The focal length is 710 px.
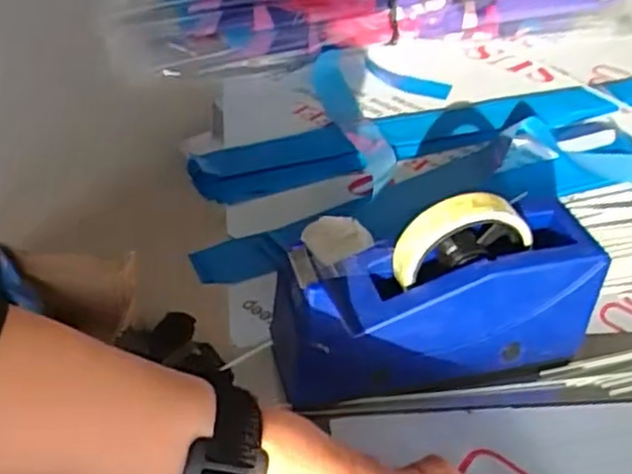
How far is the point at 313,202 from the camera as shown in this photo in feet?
2.110

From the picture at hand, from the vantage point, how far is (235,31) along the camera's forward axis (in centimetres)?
76.2

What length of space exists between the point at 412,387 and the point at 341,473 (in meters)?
0.162

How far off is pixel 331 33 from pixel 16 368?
2.075 ft

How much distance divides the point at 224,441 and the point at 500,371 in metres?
0.256

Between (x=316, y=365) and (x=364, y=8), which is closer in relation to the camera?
(x=316, y=365)

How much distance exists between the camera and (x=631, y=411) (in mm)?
486

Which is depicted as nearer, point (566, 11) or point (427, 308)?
point (427, 308)

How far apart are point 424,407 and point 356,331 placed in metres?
0.084

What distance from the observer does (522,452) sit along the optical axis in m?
0.460

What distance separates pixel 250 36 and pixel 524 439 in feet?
1.661

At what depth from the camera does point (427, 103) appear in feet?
2.485

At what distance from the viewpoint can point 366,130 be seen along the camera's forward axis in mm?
709

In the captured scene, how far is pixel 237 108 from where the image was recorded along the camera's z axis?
2.833 feet

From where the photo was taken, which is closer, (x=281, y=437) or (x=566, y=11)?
(x=281, y=437)

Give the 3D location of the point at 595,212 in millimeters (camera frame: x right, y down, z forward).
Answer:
(244, -22, 637)

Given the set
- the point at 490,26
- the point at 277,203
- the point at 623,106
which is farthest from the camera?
the point at 490,26

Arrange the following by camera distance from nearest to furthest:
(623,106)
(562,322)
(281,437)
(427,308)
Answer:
(281,437) < (427,308) < (562,322) < (623,106)

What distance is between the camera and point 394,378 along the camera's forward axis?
462 mm

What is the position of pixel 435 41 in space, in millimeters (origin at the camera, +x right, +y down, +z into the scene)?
(144, -236, 852)

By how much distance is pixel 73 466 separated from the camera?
268 millimetres

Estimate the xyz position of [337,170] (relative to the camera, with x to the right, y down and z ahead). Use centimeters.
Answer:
(2.0, -6.3, 66.5)

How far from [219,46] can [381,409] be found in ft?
1.525
